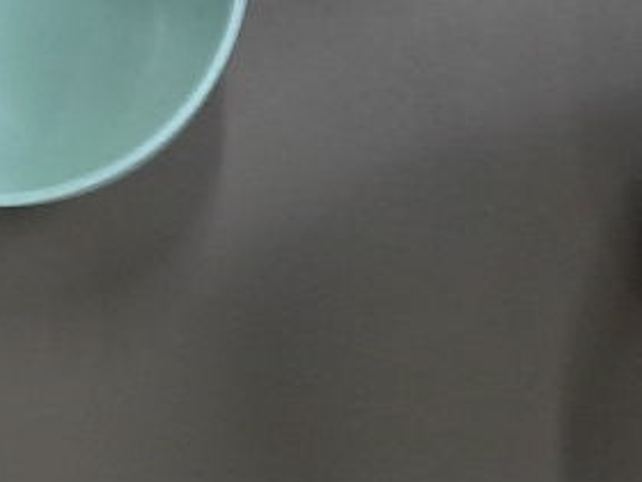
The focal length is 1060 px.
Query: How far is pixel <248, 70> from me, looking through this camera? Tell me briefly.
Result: It's about 34.3 cm away.
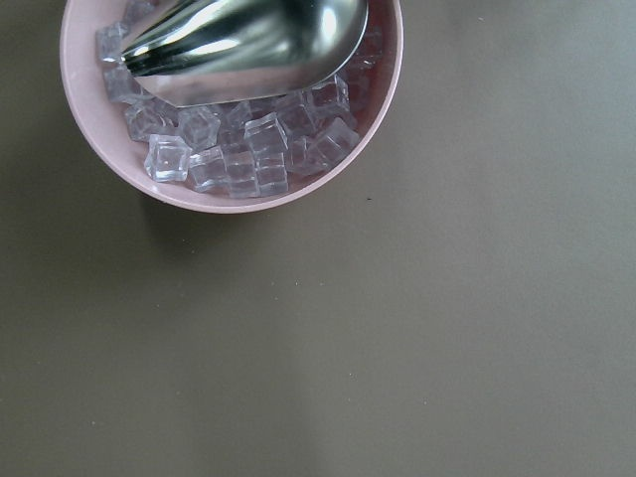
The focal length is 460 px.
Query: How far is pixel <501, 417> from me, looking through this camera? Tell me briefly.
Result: It's about 33.4 cm away.
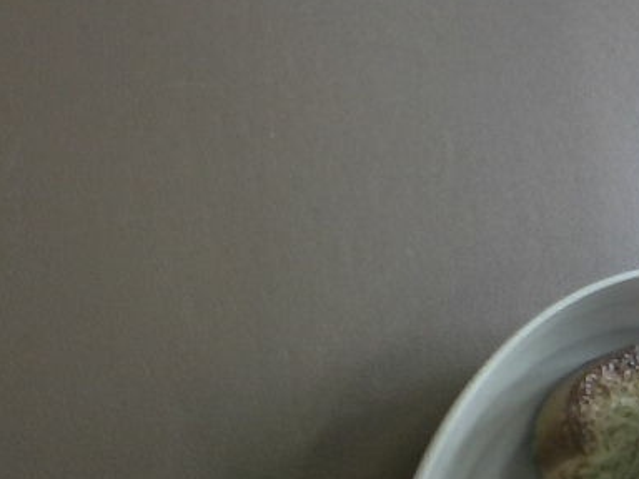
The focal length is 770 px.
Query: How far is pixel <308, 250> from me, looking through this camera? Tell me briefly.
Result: It's about 19.6 cm away.
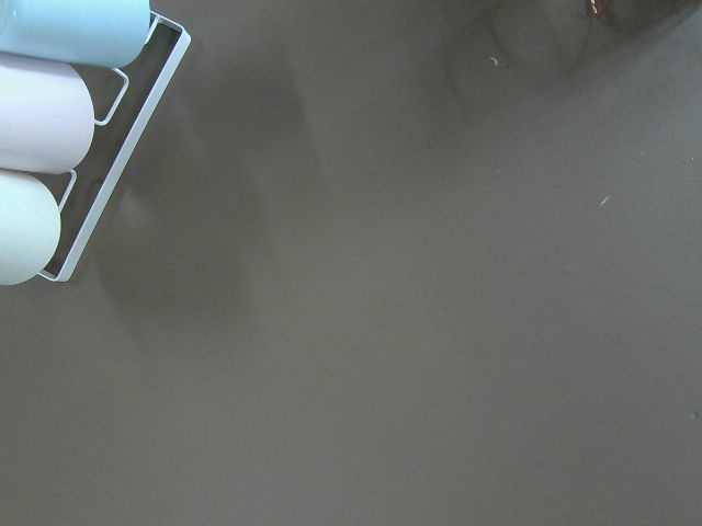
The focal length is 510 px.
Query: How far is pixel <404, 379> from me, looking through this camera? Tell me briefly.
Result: It's about 38.7 cm away.
